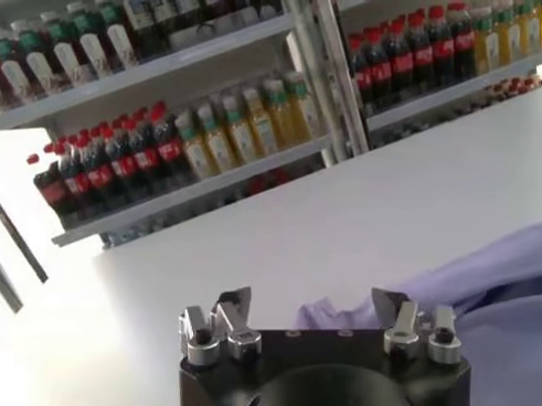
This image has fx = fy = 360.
How far away from the viewer does the spot at pixel (39, 23) sit, in centimetres? Leave out the unit.
Answer: 100.2
What is the direct line distance between the spot at pixel (392, 73) and the spot at pixel (291, 262), in centimetres? Leave out the unit.
Answer: 95.6
Compared with the spot at pixel (291, 262), is the spot at pixel (55, 243) closer to the camera? True or false?
Answer: false
The spot at pixel (392, 73) or the spot at pixel (486, 127), which one's closer?
Answer: spot at pixel (486, 127)
Tell me the distance between the camera and the spot at pixel (293, 302). In centimetres, please. Leave out the unit.
Answer: 31.8
Compute the norm of the vector from the spot at pixel (55, 243) to the spot at pixel (293, 302). In centimetres, please. Leave out the unit.
Answer: 103.5
In this picture, how far from the camera is the spot at pixel (428, 162), in centimetres? Leave out the unit.
Answer: 49.3
